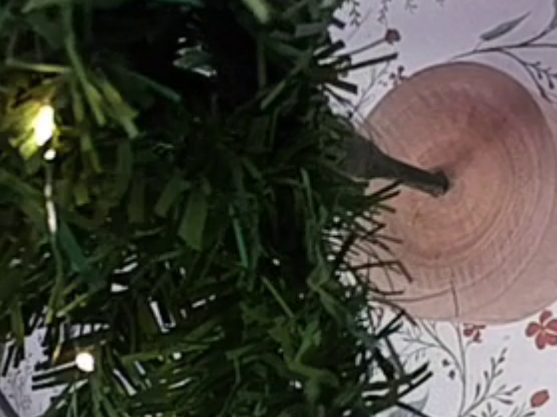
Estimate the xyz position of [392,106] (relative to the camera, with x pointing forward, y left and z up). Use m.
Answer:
(0.295, -0.050, 0.045)

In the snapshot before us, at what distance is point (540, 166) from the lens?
237 mm

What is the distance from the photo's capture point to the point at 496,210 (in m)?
0.247

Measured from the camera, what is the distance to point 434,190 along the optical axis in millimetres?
267

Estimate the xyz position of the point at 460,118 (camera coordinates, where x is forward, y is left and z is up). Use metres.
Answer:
(0.267, -0.073, 0.036)

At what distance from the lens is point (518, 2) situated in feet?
1.020

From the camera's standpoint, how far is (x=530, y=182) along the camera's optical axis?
23.9cm

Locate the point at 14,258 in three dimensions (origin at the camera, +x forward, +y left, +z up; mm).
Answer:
(100, 41, -8)

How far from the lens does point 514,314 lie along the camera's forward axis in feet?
0.869

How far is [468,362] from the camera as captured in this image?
0.972ft

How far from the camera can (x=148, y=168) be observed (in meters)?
0.112

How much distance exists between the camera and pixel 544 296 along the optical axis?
25.9 cm

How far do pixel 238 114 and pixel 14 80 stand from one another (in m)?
0.048
